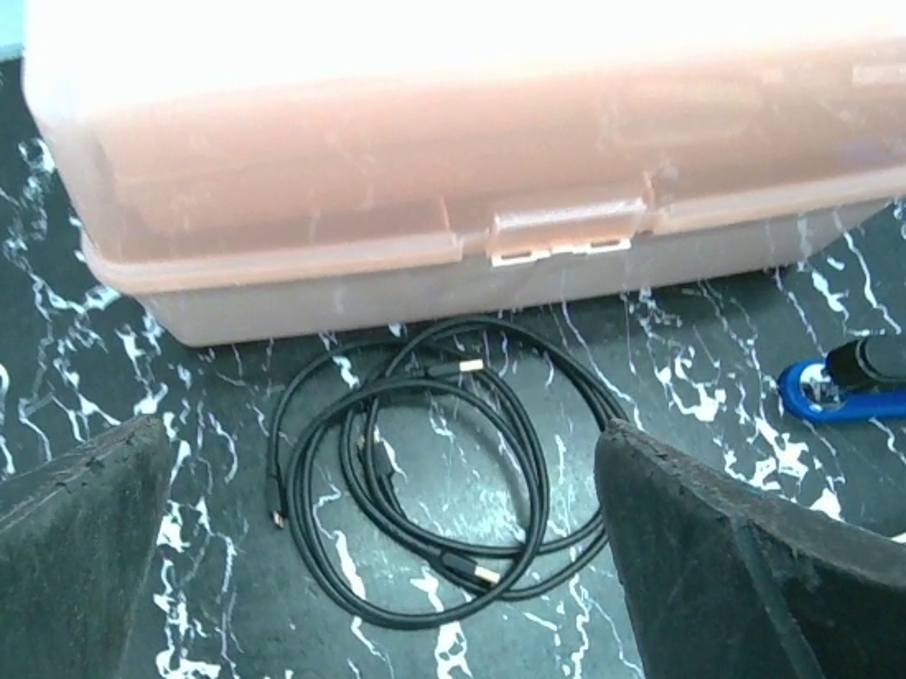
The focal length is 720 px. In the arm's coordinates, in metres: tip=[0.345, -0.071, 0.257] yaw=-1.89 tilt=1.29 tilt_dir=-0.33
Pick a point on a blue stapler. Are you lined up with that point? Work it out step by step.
Blue stapler: pixel (887, 376)
Spot straight below the gripper: (362, 566)
Error right in the picture ≈ 0.265 m
Error up in the picture ≈ 0.089 m
Picture right, in the arm's axes = (cos(yaw), sin(yaw)) = (cos(-1.89), sin(-1.89)) = (-0.314, -0.949)
Picture up, in the arm's axes = (-sin(yaw), cos(yaw)) = (0.949, -0.314)
Move = error right × picture right + error up × picture up = 0.265 × (-0.314, -0.949) + 0.089 × (0.949, -0.314) = (0.001, -0.279) m
New position = tip + move = (0.345, -0.071) + (0.001, -0.279) = (0.346, -0.350) m
Length of the move = √(0.001² + (-0.279)²) = 0.279 m
Lined up (within 0.02 m)? 0.279 ≥ 0.02, so no
